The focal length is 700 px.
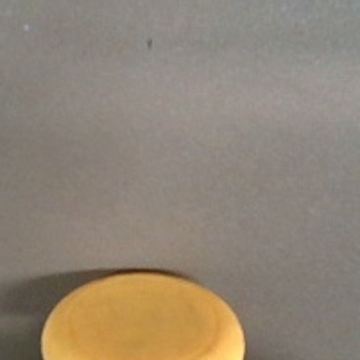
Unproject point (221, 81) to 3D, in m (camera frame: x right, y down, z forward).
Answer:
(0.008, -0.018, 0.135)

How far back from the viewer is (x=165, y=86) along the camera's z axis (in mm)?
135

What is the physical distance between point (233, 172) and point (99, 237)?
31 mm

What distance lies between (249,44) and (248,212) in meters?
0.034

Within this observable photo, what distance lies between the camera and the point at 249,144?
5.52 inches

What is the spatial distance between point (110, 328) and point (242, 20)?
0.205 ft

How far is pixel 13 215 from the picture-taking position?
141 mm

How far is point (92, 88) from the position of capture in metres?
0.134

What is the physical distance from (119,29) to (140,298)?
0.052 m

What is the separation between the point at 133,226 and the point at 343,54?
53 millimetres

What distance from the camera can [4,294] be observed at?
14.8 centimetres

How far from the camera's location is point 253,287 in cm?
15.2

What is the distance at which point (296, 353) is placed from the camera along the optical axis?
160 millimetres

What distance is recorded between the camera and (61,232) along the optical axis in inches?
5.66

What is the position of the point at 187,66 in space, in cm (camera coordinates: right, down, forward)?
(0.1, -2.1, 13.4)

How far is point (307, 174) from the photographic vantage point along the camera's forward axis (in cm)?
14.4

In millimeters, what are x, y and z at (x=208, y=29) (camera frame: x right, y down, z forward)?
(5, -27, 131)
